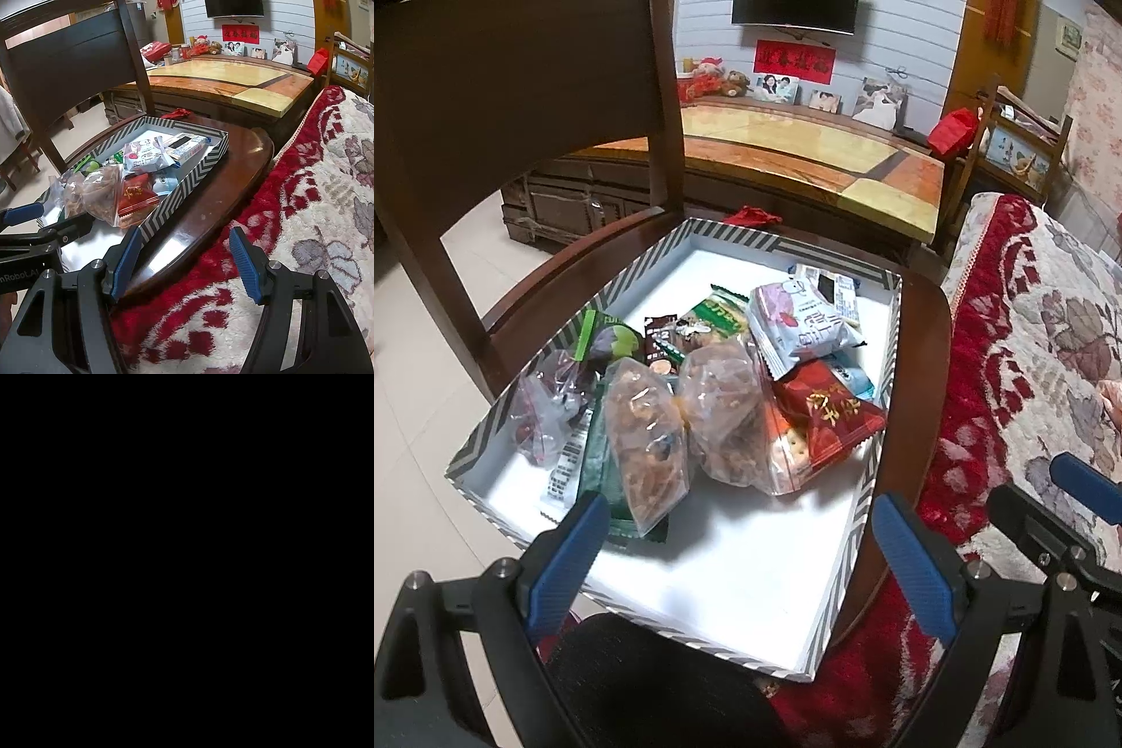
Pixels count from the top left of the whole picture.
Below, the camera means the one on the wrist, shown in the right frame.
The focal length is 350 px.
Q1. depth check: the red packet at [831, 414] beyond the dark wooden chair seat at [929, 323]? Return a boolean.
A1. false

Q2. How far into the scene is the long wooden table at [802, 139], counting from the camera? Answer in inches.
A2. The distance between the lens and the long wooden table at [802, 139] is 30.1 inches.

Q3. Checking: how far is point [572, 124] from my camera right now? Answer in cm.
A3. The z-distance from the camera to point [572, 124] is 25.6 centimeters.

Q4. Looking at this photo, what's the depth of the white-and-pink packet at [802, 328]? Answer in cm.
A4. The z-distance from the camera to the white-and-pink packet at [802, 328] is 20.9 centimeters.

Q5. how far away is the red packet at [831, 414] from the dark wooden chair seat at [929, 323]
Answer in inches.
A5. distance from the dark wooden chair seat at [929, 323] to the red packet at [831, 414] is roughly 8.6 inches

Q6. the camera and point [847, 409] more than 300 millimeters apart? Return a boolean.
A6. false

